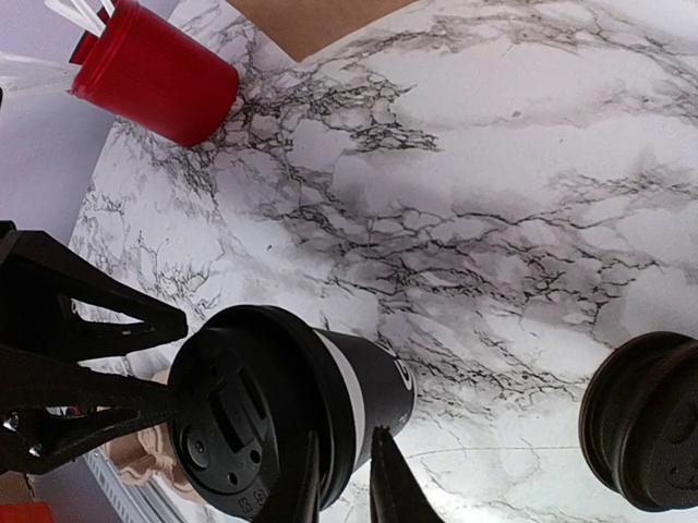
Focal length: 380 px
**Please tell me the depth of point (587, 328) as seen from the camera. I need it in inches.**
I'd estimate 6.6in.

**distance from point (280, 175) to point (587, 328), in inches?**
Somewhere around 9.5in.

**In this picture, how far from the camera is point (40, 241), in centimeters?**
Roughly 12.1cm from the viewpoint.

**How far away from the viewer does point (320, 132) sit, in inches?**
Estimated at 11.1in.

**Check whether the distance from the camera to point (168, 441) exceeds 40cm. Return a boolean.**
false

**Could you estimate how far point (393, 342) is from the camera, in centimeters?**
It's about 22.3cm away.

